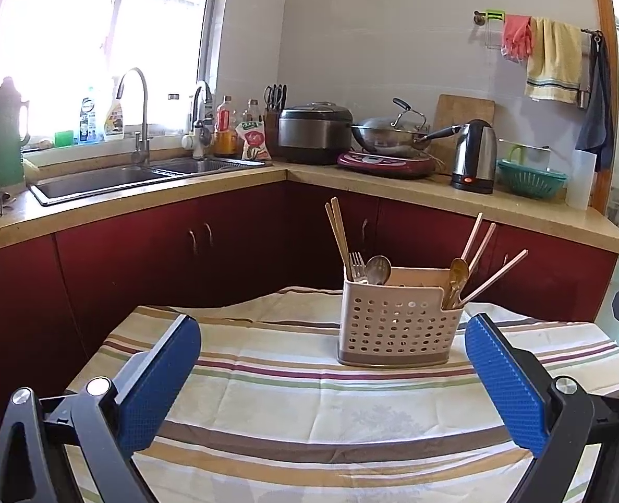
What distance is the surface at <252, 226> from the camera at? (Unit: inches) 39.8 inches
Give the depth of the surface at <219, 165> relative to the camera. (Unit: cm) 118.4 centimeters
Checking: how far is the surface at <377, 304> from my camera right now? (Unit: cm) 42.5 centimeters
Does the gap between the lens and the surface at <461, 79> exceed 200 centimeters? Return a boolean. false
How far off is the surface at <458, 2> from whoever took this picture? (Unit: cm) 98.4 centimeters
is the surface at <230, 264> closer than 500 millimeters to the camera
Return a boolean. false
